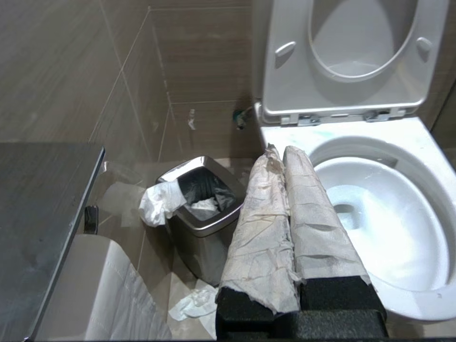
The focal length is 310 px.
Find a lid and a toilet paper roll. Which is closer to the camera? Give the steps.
Lid: pixel (352, 48), depth ≈ 70.2 cm
Toilet paper roll: pixel (101, 306), depth ≈ 27.7 cm
Depths: 27.7 < 70.2
Closer to the camera: toilet paper roll
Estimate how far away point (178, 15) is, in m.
0.88
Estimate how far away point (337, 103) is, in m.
0.72
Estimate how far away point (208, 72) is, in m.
1.01
